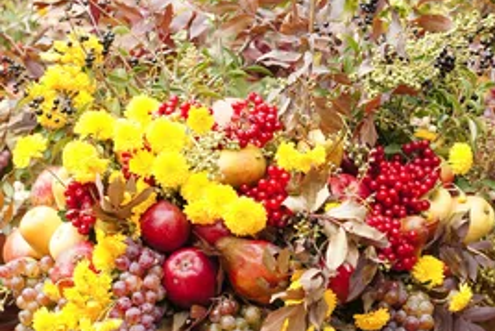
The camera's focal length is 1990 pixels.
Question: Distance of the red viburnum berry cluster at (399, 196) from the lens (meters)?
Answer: Roughly 2.553 meters from the viewpoint.

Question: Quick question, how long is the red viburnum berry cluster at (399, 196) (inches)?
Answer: Somewhere around 6.1 inches.

